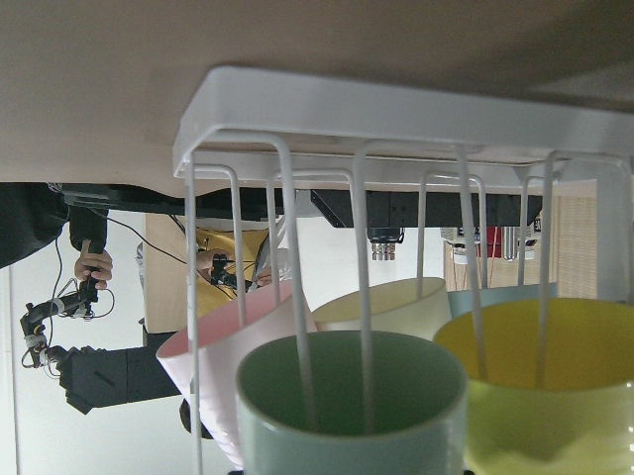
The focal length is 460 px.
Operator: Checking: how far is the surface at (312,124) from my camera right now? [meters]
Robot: approx. 0.117 m
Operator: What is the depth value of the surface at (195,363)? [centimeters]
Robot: approx. 18.6 cm
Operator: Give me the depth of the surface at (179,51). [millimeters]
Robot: approx. 101 mm
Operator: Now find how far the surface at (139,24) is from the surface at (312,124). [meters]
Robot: approx. 0.046 m
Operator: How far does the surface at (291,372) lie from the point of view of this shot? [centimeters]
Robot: approx. 16.8 cm
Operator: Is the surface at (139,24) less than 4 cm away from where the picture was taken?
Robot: no
